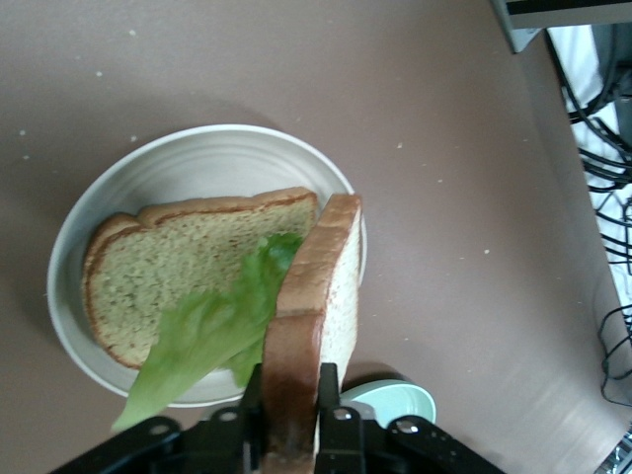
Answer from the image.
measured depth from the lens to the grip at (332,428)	11.0cm
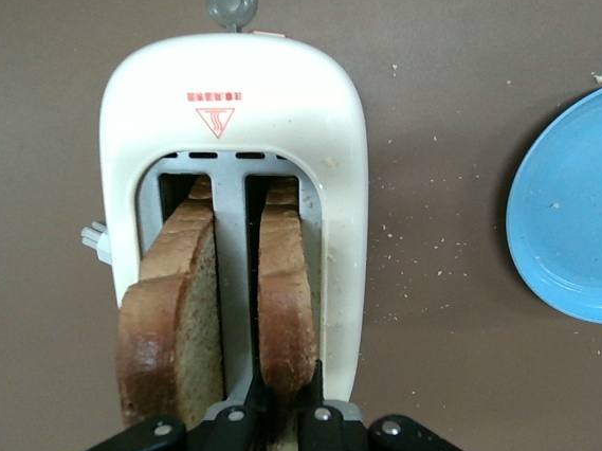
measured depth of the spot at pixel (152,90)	17.9cm
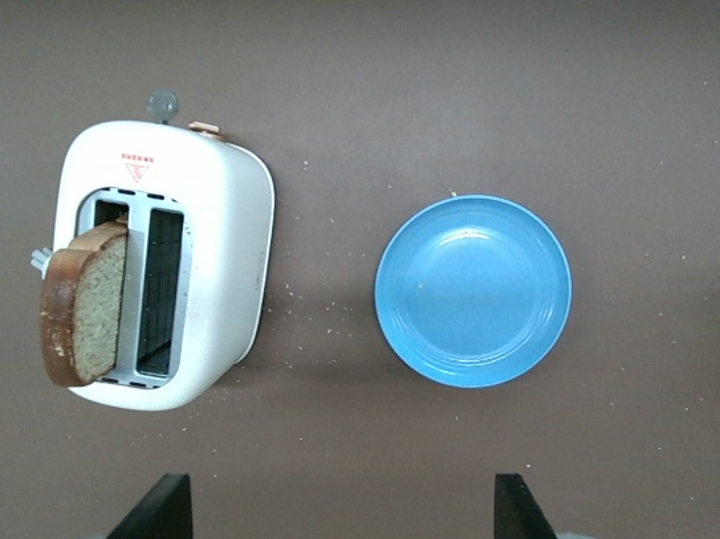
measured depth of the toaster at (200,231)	38.2cm
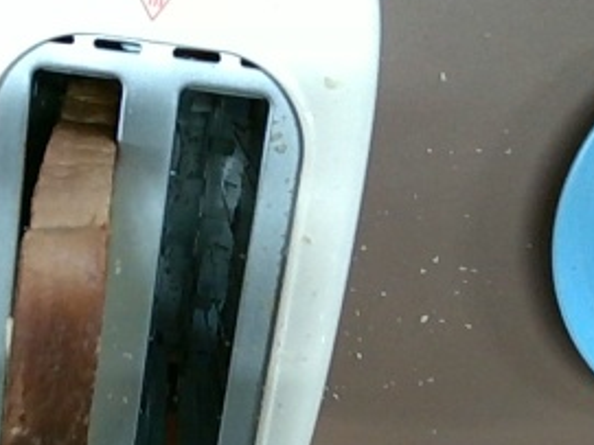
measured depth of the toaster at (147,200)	23.9cm
